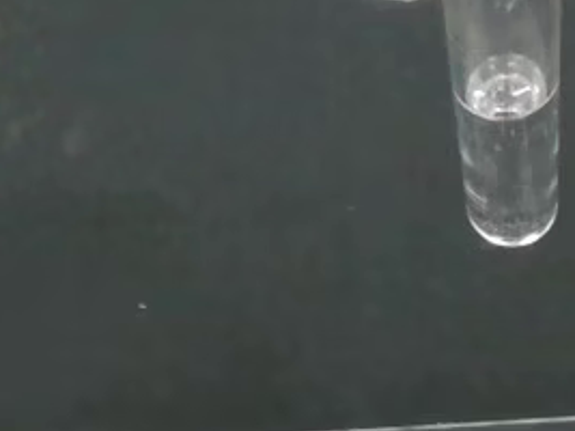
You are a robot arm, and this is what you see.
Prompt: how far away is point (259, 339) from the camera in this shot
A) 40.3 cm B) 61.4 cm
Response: A)

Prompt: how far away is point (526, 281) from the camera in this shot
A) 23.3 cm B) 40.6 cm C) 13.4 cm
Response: B)

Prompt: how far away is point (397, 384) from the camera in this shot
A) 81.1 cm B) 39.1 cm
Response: B)

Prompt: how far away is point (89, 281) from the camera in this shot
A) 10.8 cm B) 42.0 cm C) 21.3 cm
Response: B)

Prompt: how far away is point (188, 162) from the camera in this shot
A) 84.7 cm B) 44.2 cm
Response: B)

